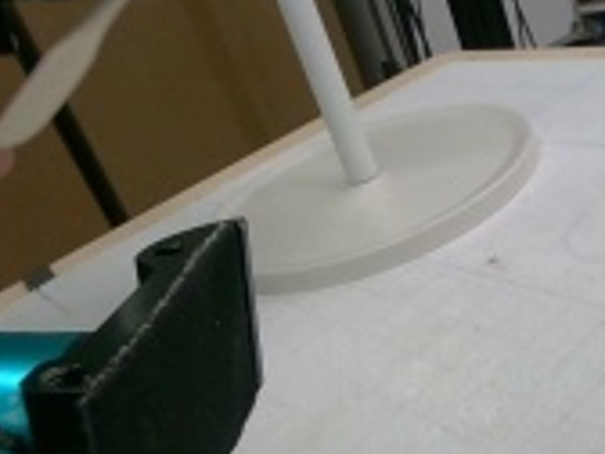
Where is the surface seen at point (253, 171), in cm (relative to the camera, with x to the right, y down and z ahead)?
(-3.5, -4.4, 64.0)

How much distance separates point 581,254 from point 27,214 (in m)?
1.816

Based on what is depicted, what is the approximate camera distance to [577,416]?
0.785 feet

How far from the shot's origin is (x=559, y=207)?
0.369 meters

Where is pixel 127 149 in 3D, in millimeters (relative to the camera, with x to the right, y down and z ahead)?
(-413, -189, 2046)

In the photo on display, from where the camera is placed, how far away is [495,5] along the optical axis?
59.17 inches

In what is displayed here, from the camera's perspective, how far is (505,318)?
0.996 ft

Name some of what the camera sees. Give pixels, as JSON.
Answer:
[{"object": "spatula", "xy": [52, 73]}]

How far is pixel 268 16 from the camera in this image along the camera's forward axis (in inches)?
83.70

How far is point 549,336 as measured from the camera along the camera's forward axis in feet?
0.920

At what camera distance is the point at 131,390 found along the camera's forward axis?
74 millimetres

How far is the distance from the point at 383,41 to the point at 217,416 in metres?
2.314

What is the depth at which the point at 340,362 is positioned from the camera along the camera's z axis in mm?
326

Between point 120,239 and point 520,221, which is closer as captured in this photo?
point 520,221

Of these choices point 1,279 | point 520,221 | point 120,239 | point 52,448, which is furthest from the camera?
point 1,279

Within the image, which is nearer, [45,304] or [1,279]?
[45,304]

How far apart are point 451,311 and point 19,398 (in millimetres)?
272

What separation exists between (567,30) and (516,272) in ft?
7.902
